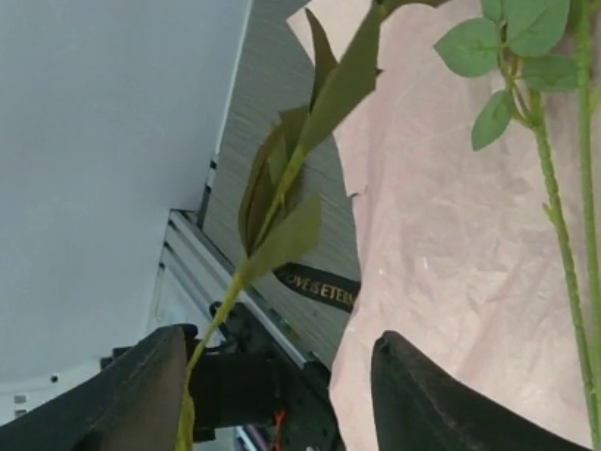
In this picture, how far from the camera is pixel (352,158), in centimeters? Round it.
Pixel (352,158) sits about 49 centimeters away.

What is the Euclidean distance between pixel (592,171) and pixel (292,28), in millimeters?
The distance is about 330 millimeters.

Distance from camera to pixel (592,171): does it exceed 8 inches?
yes

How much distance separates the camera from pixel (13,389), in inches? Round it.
It's about 19 inches away.

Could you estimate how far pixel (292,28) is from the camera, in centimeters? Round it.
Pixel (292,28) sits about 57 centimeters away.

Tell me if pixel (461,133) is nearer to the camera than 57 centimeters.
yes

